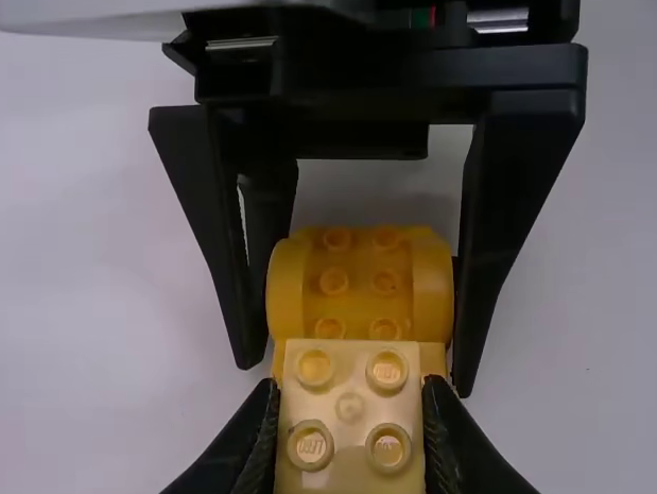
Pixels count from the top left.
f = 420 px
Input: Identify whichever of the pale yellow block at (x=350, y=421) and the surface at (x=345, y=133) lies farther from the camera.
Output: The surface at (x=345, y=133)
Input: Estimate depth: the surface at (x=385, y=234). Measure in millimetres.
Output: Around 125 millimetres
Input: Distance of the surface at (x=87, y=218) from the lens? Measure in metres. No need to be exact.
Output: Around 0.19 metres
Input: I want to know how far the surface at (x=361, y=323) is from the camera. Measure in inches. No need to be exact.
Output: Around 5 inches
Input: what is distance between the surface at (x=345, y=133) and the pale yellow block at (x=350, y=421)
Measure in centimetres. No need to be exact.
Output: Around 9 centimetres
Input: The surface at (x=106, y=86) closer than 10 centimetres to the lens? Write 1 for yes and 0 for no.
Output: 0
